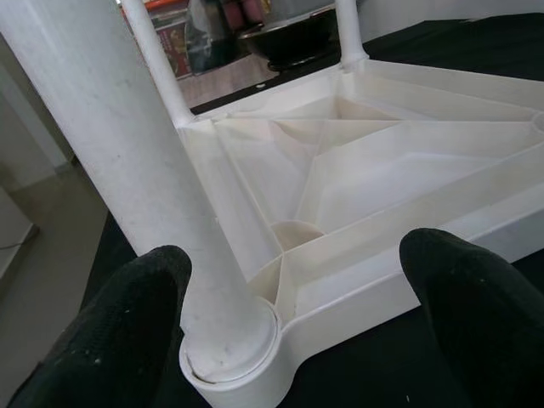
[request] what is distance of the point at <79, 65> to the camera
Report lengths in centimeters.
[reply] 10.2 cm
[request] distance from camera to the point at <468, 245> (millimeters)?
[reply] 81 mm
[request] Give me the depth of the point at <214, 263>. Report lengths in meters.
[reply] 0.141 m
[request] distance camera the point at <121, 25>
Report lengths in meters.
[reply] 0.110 m
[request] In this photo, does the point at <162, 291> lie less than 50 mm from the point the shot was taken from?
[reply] No
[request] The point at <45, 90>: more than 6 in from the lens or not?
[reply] No
